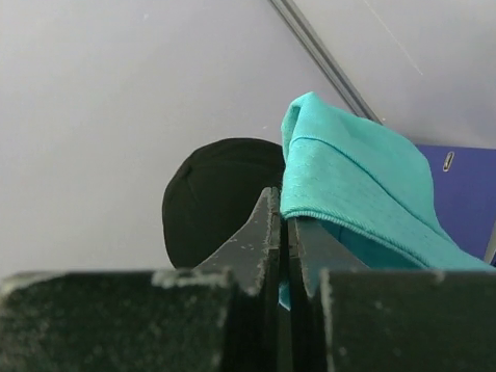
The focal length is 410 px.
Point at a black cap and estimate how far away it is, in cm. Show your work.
Position in the image: (218, 205)
Edges: (164, 243), (264, 140)
Span in the image = √((264 - 164)² + (243 - 140)²) = 144 px
True span ≈ 14.9 cm
Depth = focal length × true span / span in the image = 410 × 14.9 / 144 = 42.4 cm
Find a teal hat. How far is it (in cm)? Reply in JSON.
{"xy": [369, 184], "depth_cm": 14.3}
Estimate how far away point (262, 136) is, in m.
0.84
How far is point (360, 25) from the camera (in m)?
0.70
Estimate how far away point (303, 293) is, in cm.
4.1
